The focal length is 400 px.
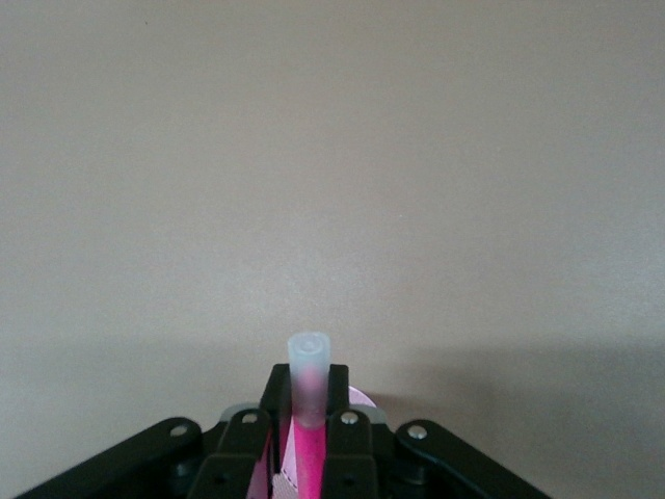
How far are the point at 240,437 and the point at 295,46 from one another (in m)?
0.32

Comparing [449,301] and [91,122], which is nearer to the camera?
[449,301]

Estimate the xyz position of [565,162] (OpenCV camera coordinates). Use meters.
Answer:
(0.157, -0.062, 0.272)

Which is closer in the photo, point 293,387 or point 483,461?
point 483,461

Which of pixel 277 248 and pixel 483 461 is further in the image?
pixel 277 248

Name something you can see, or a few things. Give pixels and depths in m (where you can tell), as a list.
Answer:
- pink marker [310,457]: 0.164 m
- cup [361,398]

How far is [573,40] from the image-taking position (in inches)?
11.18

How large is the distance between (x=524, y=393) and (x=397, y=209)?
148 millimetres

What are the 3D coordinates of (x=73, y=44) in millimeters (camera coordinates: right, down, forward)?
(-260, -208, 396)

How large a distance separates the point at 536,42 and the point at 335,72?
0.15 m

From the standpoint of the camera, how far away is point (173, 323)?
12.64 inches

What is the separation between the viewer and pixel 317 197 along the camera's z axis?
310 mm

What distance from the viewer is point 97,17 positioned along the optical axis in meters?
0.40

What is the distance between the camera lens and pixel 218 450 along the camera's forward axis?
10.4cm

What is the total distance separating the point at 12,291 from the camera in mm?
363

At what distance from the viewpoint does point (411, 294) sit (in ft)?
0.92

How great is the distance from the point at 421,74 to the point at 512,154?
0.305 ft

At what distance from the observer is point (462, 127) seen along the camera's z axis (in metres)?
0.29
